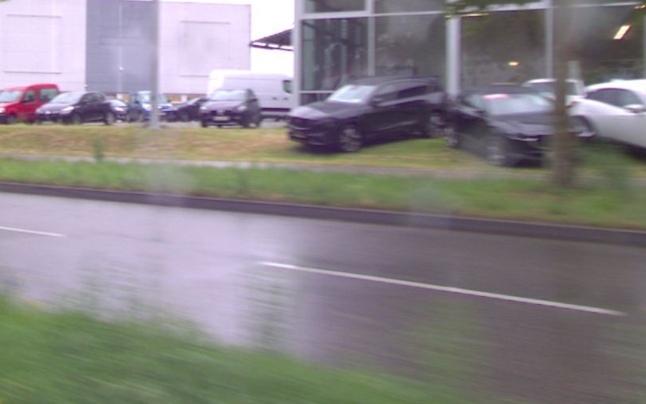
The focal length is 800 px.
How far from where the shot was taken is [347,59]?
89.3 ft

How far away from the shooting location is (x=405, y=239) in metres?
10.6

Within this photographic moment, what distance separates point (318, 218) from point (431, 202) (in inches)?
57.7

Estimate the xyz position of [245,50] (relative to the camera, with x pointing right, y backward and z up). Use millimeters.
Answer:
(-6519, -66816, 12458)

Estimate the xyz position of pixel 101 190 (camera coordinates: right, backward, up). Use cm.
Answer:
(-367, -1301, 15)

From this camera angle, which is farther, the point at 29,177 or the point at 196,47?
the point at 196,47

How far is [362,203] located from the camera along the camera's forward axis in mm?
10983

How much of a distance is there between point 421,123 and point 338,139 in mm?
2584

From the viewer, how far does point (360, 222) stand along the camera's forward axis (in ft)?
35.4

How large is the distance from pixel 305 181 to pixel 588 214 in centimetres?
486

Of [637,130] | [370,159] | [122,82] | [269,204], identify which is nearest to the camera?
[269,204]

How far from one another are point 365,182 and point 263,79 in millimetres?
26212

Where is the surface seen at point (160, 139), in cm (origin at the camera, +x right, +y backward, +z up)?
(-485, -2353, 178)

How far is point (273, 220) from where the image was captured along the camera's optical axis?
1104 centimetres

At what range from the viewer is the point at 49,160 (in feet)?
61.1

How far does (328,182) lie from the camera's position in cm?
1339

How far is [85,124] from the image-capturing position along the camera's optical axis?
28.0 m

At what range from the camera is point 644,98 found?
17218mm

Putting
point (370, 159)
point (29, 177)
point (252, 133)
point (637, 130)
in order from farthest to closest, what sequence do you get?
point (252, 133), point (370, 159), point (637, 130), point (29, 177)

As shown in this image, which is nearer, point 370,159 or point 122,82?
point 370,159

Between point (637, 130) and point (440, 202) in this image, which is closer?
point (440, 202)

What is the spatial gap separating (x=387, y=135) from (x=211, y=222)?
11297 millimetres

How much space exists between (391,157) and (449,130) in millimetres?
1899
